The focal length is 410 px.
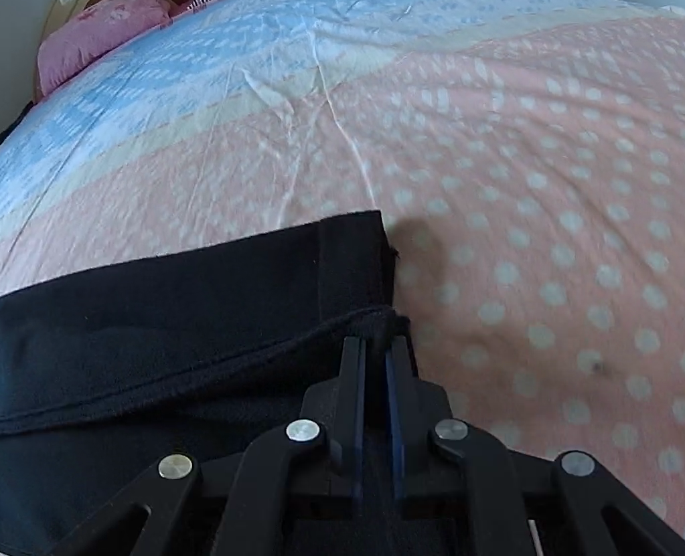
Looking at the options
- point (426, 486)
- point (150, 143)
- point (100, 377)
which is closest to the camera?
point (426, 486)

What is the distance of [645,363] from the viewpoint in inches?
4.65

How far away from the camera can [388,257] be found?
17.4 centimetres

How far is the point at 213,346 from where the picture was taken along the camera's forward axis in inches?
6.40

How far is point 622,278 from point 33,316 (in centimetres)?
32.4

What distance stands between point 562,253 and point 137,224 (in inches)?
11.20

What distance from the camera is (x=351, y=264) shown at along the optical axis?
0.16m

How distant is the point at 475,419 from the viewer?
0.13 meters

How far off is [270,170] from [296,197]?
0.05 m

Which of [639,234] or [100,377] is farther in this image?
[100,377]

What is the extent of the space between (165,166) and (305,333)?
0.909 ft

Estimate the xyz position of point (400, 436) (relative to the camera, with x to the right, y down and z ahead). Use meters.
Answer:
(0.011, 0.031, 0.076)

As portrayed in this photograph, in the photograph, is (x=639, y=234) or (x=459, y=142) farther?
(x=459, y=142)

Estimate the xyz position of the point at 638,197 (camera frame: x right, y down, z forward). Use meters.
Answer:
(0.141, -0.036, 0.157)

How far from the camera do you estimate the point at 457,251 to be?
0.568 ft

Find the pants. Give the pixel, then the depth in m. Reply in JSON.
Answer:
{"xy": [130, 337], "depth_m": 0.182}

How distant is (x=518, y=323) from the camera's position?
144 millimetres

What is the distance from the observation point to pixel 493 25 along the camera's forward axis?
0.35 meters
